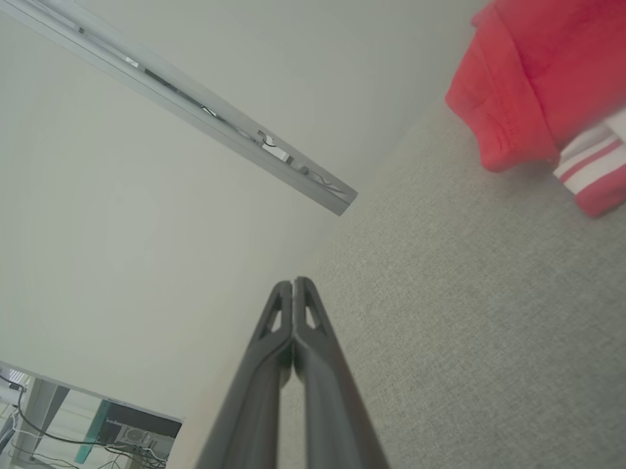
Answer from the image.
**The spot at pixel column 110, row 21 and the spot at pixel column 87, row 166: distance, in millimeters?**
276 millimeters

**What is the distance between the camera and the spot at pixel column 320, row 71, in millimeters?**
644 millimeters

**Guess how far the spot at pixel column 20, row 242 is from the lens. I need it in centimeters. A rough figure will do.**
69 centimeters

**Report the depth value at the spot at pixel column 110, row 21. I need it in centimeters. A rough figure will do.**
56 centimeters

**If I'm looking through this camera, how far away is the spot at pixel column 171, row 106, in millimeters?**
631 millimeters

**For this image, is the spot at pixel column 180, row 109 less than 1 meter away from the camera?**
Yes

